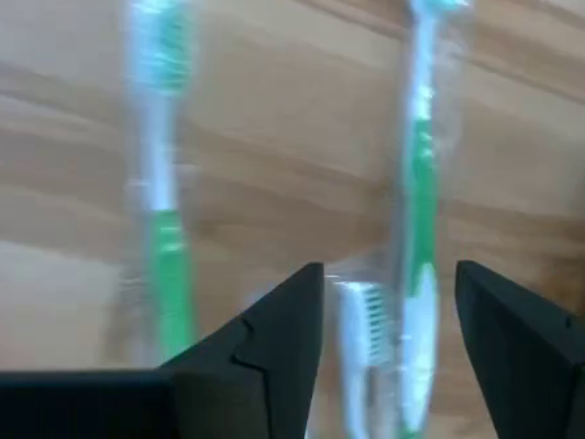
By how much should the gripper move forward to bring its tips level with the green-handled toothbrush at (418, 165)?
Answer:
The green-handled toothbrush at (418, 165): 0.06 metres.
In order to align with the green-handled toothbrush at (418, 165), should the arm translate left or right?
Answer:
Right, as far as I can tell.
